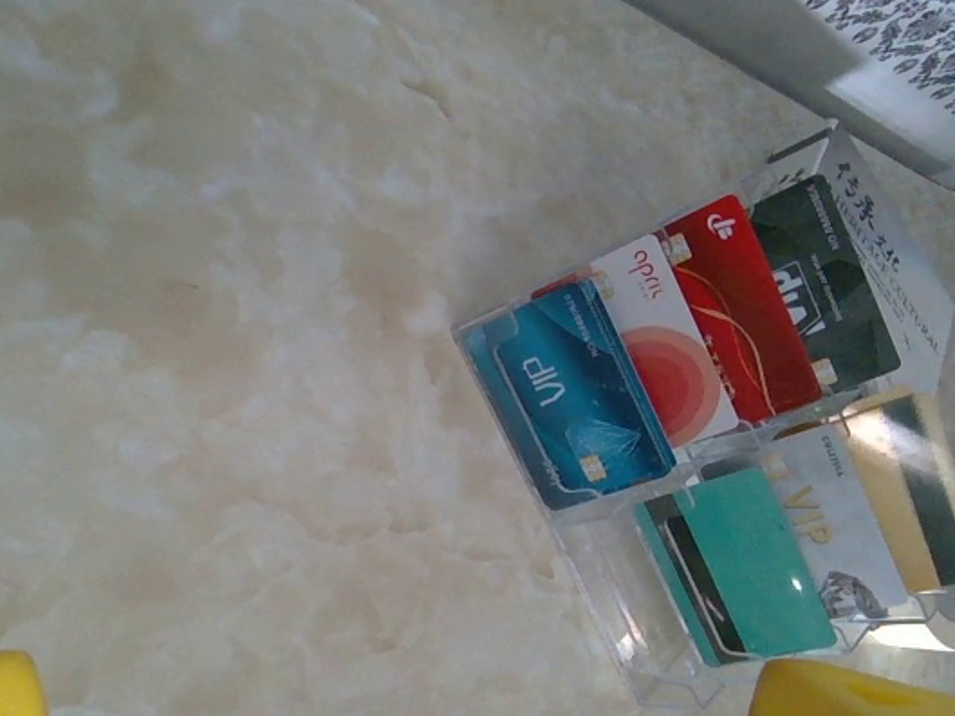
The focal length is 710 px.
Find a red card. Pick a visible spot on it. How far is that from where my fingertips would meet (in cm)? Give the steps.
Where the fingertips would meet: pixel (396, 692), depth ≈ 9.4 cm
Red card: pixel (713, 247), depth ≈ 27.6 cm
Forward = object depth - fingertip depth = 27.6 - 9.4 = 18.2 cm
Right of the fingertips ≈ 12.6 cm
Down from the fingertips ≈ -10.7 cm
Distance = √(forward² + right² + down²) = √(18.2² + 12.6² + (-10.7)²) = 24.6 cm
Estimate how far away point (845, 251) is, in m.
0.28
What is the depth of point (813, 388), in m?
0.28
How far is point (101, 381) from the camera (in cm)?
22.7
